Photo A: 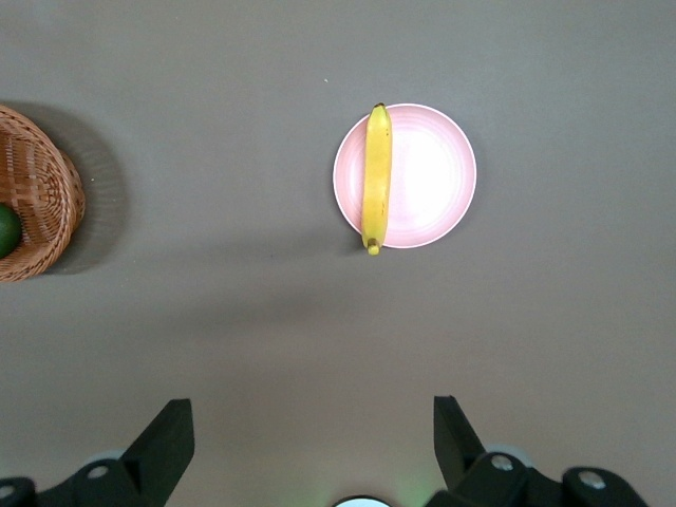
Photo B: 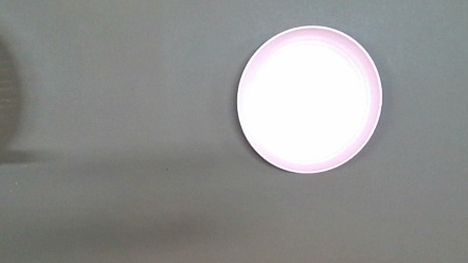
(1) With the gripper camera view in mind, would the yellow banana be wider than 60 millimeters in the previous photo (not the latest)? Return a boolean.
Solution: False
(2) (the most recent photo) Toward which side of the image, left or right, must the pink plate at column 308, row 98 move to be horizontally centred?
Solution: Left.
